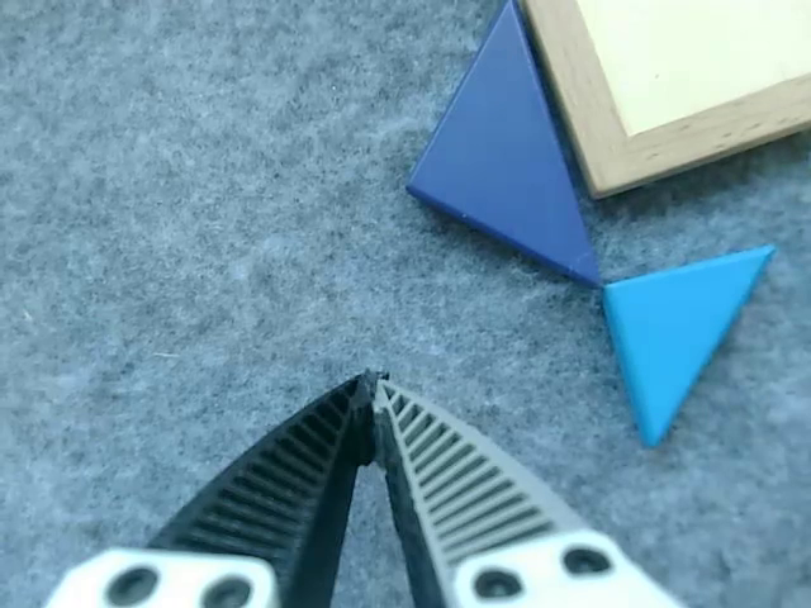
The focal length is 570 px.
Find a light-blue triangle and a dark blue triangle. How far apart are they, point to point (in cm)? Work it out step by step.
Light-blue triangle: at (672, 317), depth ≈ 11.4 cm
Dark blue triangle: at (491, 167), depth ≈ 12.2 cm
Gap across the image ≈ 4.7 cm
Depth gap = 12.2 - 11.4 = 0.8 cm
Total distance = √(gap across the image² + depth gap²) = √(4.7² + 0.8²) = 4.8 cm
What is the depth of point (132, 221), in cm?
14.6
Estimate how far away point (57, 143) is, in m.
0.15
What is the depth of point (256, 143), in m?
0.14
